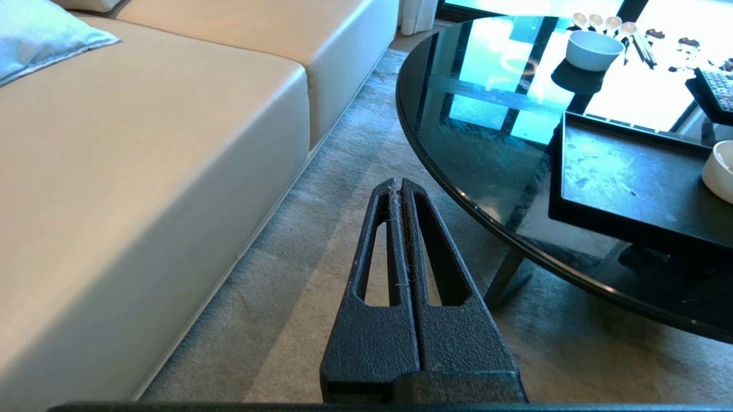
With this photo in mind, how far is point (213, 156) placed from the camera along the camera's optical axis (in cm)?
60.0

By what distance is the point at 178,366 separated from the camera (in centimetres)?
77.9

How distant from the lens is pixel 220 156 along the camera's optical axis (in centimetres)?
61.5

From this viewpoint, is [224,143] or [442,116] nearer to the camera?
[224,143]

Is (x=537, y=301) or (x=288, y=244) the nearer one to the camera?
(x=537, y=301)

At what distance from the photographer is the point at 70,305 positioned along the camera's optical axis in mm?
427

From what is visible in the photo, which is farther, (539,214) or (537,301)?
(537,301)

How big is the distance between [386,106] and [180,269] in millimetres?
1118

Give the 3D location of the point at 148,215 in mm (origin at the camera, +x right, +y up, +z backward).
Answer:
(-295, -3, -505)

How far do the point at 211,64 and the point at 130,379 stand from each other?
0.62 m

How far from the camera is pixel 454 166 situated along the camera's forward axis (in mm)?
595

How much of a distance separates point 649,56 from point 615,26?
0.19m

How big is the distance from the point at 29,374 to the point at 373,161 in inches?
40.19

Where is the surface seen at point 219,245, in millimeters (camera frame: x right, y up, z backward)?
(-276, -61, -703)

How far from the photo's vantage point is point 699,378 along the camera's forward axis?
2.691 feet

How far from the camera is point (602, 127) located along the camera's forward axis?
0.67m

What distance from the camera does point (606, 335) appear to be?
87.9cm
